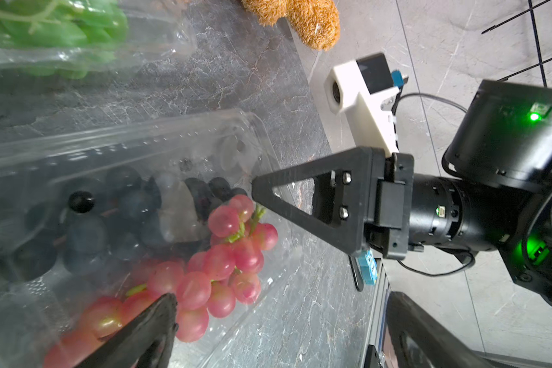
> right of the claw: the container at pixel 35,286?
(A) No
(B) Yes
(A)
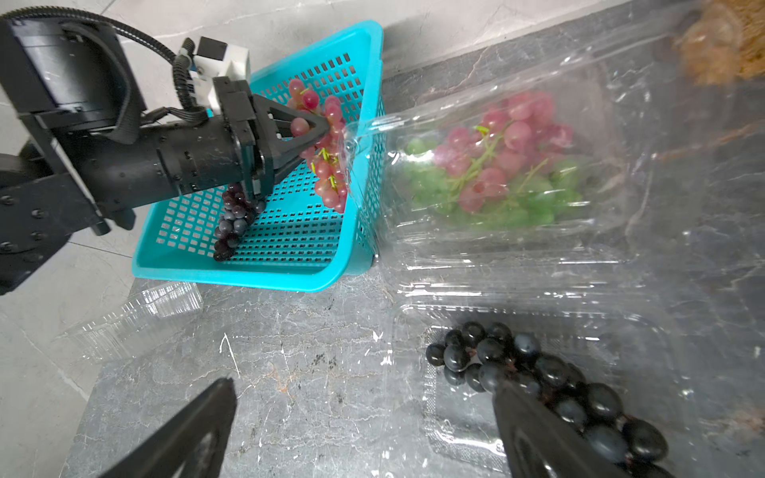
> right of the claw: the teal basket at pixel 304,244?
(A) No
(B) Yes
(A)
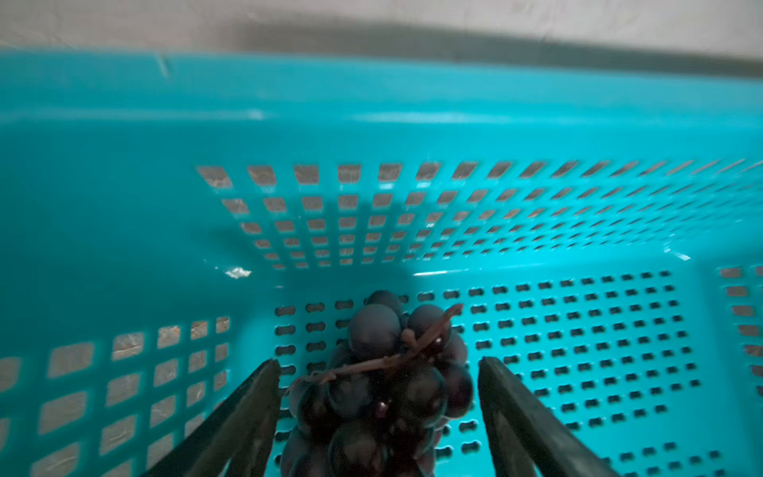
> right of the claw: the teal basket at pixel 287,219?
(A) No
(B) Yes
(A)
